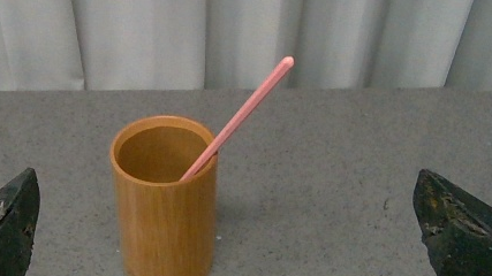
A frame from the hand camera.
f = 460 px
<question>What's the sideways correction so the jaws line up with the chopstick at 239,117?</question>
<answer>right by 1.3 inches</answer>
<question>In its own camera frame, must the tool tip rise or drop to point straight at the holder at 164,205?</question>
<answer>down</answer>
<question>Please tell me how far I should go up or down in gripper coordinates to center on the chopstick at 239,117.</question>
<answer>down by 4.4 inches</answer>
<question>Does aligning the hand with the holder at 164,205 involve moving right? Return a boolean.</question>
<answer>false</answer>
